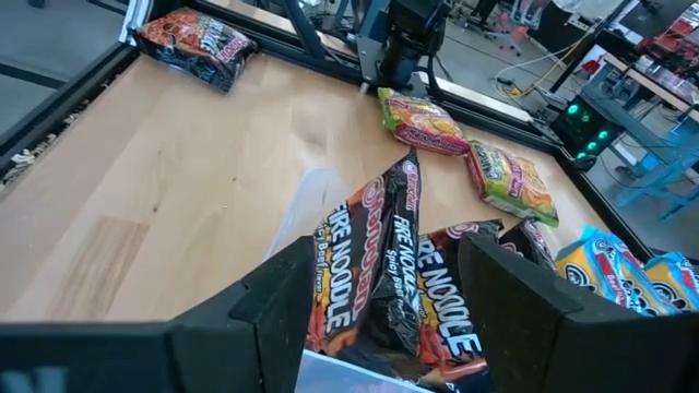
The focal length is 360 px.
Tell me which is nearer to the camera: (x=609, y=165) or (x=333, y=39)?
(x=333, y=39)

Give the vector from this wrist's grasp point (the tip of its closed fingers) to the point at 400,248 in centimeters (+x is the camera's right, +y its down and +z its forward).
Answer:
(1.7, 1.1, 8.2)

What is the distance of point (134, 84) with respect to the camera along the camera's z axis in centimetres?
37.7

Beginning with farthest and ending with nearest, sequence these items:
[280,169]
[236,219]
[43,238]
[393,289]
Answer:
[280,169] → [236,219] → [43,238] → [393,289]

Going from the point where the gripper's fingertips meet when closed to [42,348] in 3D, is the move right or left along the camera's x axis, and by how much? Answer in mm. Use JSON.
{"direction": "left", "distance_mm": 41}

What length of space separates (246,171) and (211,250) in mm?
99

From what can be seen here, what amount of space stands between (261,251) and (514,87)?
4344mm

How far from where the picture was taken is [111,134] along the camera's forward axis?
1.032 feet

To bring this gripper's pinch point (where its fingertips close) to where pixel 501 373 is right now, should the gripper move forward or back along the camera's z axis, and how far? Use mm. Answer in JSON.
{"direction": "back", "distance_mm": 29}

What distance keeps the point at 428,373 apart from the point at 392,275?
0.208 ft

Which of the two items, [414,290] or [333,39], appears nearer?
[414,290]

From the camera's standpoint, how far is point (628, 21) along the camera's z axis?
133.13 inches

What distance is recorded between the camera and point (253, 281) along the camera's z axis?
7.6 cm

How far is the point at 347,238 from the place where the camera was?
22.4cm

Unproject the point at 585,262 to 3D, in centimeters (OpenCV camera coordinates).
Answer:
(17.2, 4.9, 25.5)

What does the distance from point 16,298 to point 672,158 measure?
355.7cm

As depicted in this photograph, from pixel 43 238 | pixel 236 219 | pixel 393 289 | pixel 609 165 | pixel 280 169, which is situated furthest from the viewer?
pixel 609 165

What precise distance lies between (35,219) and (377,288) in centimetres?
23.4

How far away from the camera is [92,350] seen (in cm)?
3.5

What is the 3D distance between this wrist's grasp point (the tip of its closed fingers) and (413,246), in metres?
0.09

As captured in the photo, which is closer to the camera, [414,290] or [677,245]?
[414,290]

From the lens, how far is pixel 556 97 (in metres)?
3.85

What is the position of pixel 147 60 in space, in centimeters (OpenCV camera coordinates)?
(-23.9, -16.0, 41.9)

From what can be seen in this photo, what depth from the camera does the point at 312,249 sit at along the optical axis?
0.333ft

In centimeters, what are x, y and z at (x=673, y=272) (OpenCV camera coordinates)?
(26.8, 6.4, 28.9)

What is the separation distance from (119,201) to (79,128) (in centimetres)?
9.4

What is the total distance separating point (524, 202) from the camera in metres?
0.46
